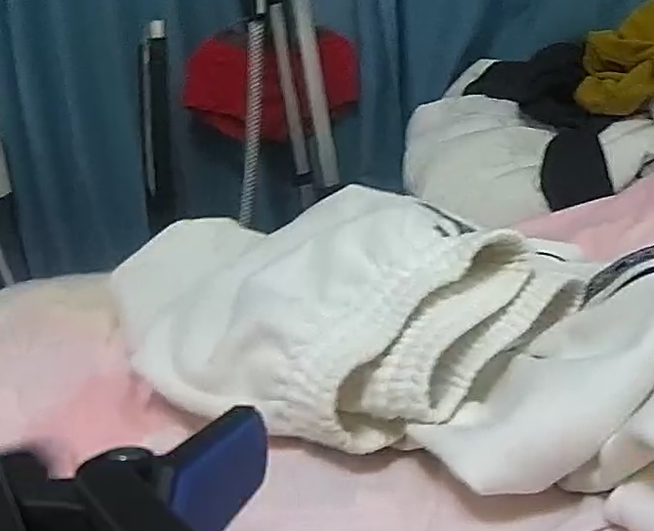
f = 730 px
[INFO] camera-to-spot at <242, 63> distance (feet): 5.5
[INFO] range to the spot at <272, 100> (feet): 5.5
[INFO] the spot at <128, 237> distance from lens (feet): 6.8
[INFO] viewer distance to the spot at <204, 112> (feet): 5.8
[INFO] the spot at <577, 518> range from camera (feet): 1.1
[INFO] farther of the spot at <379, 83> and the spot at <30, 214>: spot at <30, 214>
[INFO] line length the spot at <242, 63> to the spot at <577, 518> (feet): 4.9
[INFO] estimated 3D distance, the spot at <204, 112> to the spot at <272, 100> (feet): 0.6
